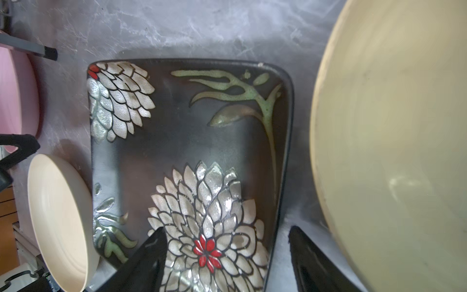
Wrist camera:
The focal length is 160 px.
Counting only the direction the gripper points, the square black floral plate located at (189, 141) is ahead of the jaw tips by 5 cm.
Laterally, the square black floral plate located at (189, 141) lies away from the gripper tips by 3 cm to the left.
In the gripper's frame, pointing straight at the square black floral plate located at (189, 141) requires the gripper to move up.
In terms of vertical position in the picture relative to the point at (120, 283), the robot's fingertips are further up.
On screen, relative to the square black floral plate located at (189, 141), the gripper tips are lower.
